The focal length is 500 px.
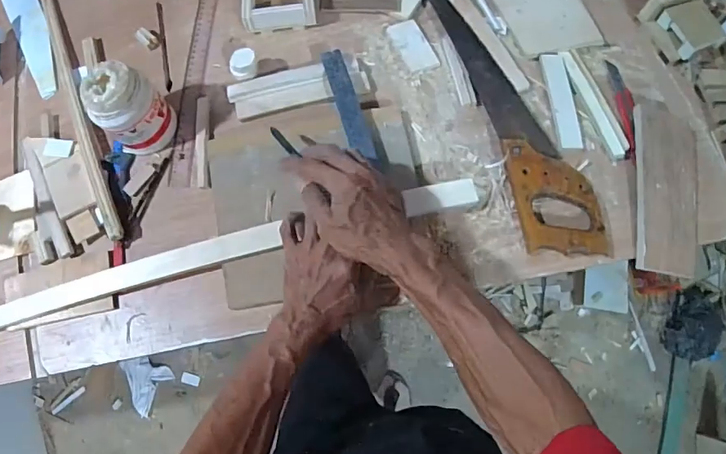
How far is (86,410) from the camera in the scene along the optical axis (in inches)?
49.13

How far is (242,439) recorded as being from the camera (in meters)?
0.39

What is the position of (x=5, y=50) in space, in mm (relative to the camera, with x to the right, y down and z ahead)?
(-578, -340, 664)

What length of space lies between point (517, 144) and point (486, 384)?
12.45 inches

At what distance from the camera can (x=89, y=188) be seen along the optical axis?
0.57 metres

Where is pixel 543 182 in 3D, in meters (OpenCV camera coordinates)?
(0.214, -0.059, 0.571)

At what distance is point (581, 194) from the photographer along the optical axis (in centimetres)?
57.1

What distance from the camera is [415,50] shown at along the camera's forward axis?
0.63 metres

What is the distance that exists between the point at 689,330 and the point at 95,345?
1.56 meters

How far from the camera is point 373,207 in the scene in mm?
454

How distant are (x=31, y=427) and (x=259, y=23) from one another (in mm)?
1309

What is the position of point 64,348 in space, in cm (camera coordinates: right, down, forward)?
(-38.0, 14.4, 54.6)

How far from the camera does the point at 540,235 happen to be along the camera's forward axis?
56.1 cm

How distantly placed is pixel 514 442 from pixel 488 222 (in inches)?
11.32

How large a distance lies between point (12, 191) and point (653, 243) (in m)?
0.88

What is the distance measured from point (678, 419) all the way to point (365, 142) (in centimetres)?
138.2

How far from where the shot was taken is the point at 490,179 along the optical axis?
593 millimetres

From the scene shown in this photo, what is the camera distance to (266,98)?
0.61 m
